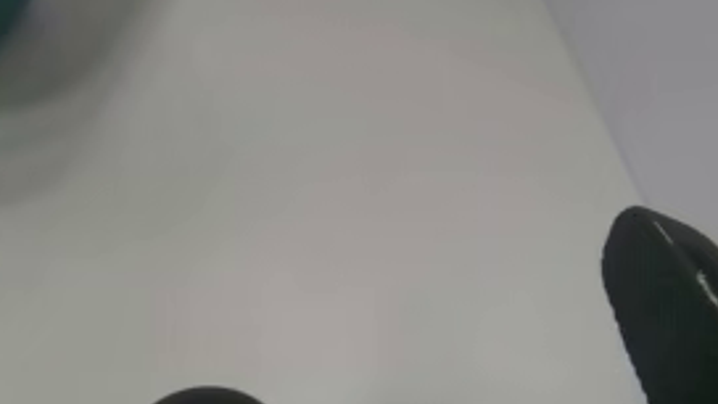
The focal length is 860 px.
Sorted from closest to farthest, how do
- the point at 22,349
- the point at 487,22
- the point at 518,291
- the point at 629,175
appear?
the point at 22,349 < the point at 518,291 < the point at 629,175 < the point at 487,22

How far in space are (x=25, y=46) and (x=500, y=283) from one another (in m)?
0.283

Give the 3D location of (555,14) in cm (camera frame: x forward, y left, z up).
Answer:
(52.8, -11.1, 10.7)

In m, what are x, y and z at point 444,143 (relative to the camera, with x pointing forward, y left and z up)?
(0.435, -0.040, 0.028)

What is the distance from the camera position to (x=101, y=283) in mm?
340

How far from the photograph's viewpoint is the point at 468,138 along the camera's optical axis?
44.0cm

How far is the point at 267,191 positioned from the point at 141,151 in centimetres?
6.6

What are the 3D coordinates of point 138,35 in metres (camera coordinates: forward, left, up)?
(0.477, 0.124, 0.094)

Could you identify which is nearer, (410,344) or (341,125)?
(410,344)

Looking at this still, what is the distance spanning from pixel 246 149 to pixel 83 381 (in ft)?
0.493

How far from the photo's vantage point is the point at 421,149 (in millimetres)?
431

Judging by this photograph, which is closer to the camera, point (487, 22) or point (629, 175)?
point (629, 175)

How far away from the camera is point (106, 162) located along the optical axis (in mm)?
394

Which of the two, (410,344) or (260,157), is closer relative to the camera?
(410,344)

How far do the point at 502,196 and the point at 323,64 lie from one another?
5.07 inches

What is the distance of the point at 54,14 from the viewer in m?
0.484

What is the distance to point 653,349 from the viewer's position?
0.115m

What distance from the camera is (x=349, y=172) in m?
0.410

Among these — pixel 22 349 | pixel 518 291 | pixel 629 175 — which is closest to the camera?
pixel 22 349

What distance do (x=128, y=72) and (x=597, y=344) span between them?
267 mm

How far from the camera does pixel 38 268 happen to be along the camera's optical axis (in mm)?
341

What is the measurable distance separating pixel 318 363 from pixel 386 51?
221 mm

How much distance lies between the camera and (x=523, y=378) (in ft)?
1.096
